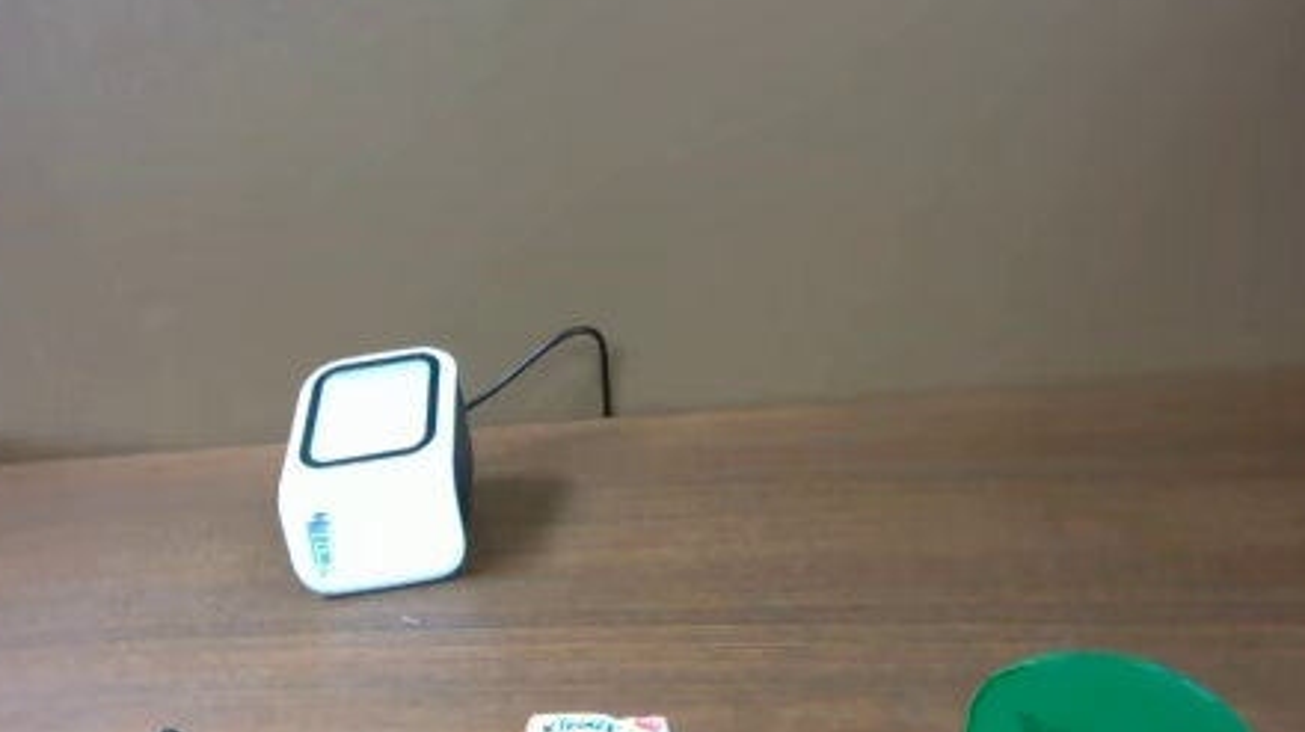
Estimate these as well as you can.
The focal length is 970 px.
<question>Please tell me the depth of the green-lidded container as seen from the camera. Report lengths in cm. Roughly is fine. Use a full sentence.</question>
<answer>The camera is separated from the green-lidded container by 23 centimetres.</answer>
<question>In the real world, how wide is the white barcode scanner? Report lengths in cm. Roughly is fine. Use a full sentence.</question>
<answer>The width across the white barcode scanner works out to 9 centimetres.</answer>
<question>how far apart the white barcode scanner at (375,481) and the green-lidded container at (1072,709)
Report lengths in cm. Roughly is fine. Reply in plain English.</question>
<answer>Straight-line distance, the white barcode scanner at (375,481) to the green-lidded container at (1072,709): 35 centimetres.</answer>
